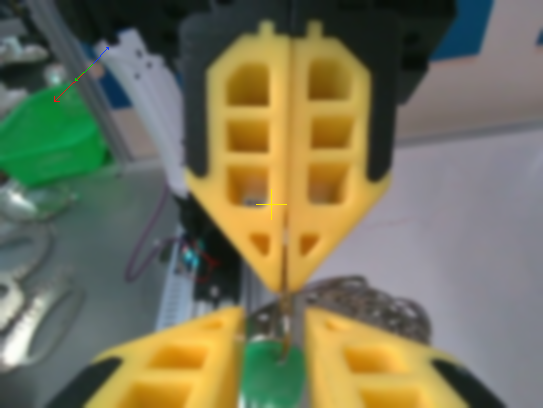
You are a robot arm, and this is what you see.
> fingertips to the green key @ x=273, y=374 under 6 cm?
Yep
